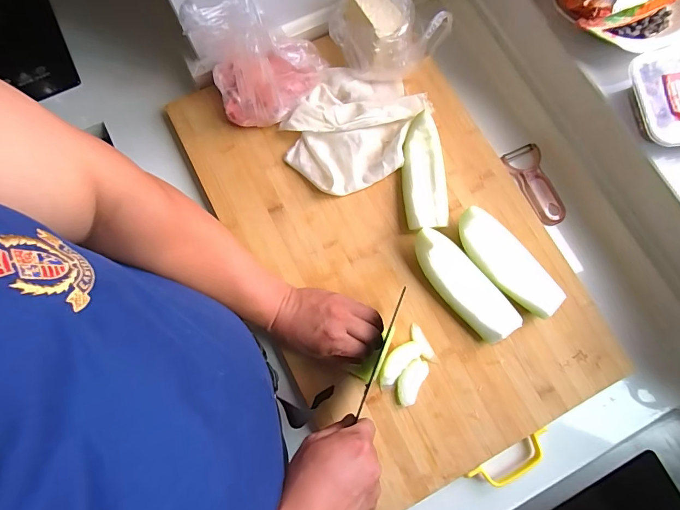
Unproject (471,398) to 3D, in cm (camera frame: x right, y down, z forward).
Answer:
(16.9, 18.5, 48.2)

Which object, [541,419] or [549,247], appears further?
[549,247]

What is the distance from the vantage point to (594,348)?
500 millimetres

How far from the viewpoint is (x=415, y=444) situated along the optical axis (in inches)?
18.05

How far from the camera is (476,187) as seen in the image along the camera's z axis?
0.544m

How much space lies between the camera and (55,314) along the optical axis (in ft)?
0.524

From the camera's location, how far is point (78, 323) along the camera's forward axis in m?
0.168

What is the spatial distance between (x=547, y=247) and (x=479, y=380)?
0.215m

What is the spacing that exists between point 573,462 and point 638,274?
0.295 meters

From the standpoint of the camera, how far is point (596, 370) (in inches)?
19.41

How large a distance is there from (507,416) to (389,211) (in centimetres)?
30.8

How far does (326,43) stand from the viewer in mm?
595

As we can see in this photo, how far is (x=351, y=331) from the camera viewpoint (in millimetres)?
412

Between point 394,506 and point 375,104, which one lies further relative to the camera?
point 375,104

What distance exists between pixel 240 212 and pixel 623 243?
0.585 metres

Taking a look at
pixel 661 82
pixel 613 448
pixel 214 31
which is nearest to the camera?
pixel 214 31

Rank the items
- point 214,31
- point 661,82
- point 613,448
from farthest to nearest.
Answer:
point 613,448, point 661,82, point 214,31

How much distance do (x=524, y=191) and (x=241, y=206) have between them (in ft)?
1.369

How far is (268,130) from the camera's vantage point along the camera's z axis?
1.806ft

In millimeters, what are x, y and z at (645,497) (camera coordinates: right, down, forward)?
(561, 445, 688)

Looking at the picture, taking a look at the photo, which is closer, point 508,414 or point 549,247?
point 508,414

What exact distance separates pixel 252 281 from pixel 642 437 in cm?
54.3

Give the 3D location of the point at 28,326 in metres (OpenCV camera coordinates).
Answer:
(-0.124, 0.029, 0.150)
